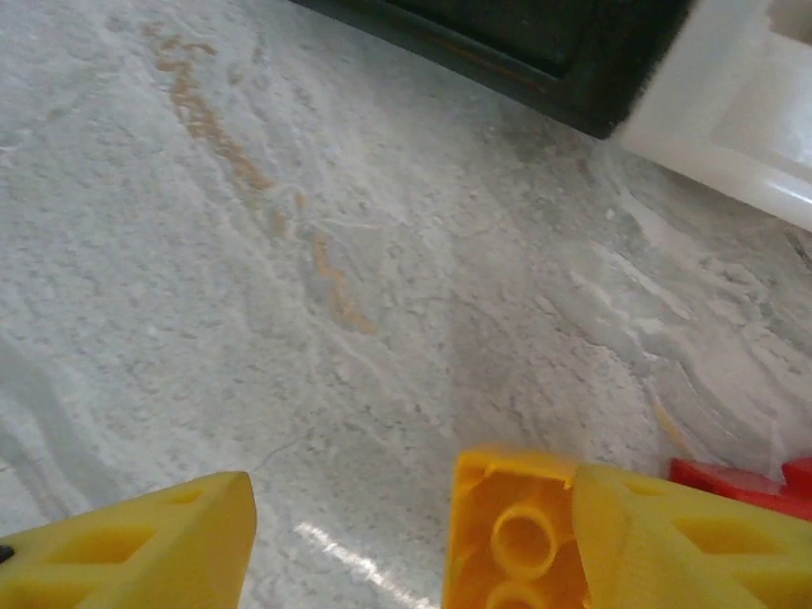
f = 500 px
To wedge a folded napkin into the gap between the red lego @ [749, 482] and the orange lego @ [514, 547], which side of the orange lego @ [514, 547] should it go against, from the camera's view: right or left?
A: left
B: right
B
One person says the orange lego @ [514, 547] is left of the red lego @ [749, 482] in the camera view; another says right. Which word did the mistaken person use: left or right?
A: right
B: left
A
